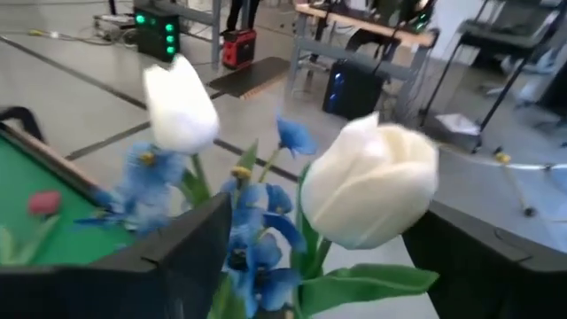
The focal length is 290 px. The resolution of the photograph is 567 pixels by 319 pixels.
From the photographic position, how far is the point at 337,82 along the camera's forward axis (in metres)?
2.67

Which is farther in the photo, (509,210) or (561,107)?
(561,107)

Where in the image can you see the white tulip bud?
[370, 181]

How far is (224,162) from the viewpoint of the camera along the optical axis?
195.1 cm

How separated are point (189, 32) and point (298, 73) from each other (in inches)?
56.75

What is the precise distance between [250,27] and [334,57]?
52.93 inches

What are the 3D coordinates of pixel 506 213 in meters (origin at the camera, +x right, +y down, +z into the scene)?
(1.604, 0.408, 2.034)

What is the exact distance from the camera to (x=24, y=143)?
534mm

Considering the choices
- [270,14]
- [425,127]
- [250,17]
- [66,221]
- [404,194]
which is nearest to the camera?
[404,194]

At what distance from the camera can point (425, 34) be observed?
2.43m

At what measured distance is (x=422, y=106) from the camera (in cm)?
313.3

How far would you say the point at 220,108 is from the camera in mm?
2543

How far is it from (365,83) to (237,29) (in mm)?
1652

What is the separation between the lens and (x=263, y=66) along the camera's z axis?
3.52m

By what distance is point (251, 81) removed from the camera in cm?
309.5

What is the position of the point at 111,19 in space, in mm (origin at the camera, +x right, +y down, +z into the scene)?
(-2149, -1724, 3586)

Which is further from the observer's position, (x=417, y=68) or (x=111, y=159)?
(x=417, y=68)

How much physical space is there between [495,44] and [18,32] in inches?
188.45
